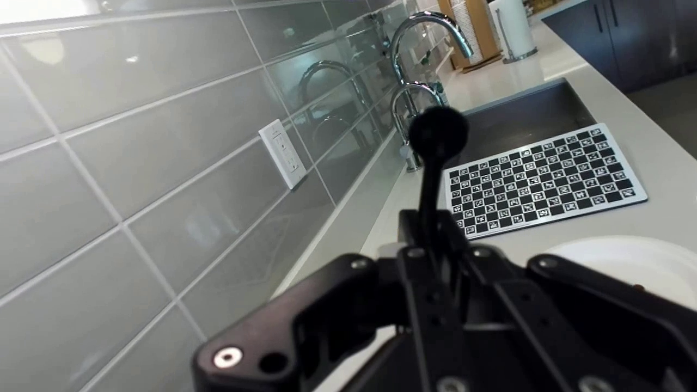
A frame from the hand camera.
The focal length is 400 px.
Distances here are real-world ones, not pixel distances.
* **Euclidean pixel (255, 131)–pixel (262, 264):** 21.6 cm
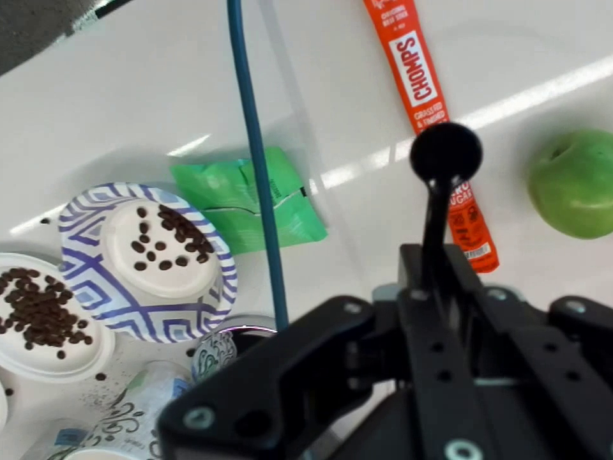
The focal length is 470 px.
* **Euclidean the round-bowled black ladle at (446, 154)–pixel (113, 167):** 31.7 cm
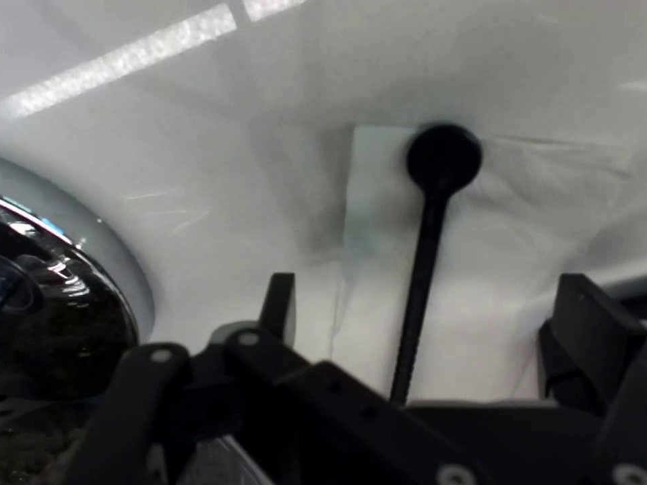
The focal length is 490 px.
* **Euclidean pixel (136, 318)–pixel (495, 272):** 13.5 cm
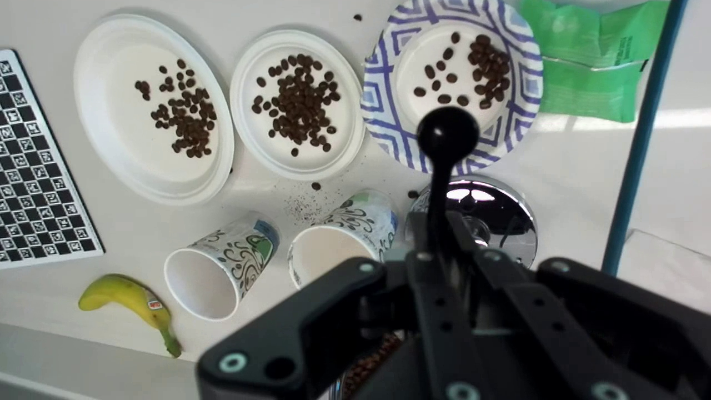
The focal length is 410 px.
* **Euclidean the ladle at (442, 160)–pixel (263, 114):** 32.6 cm
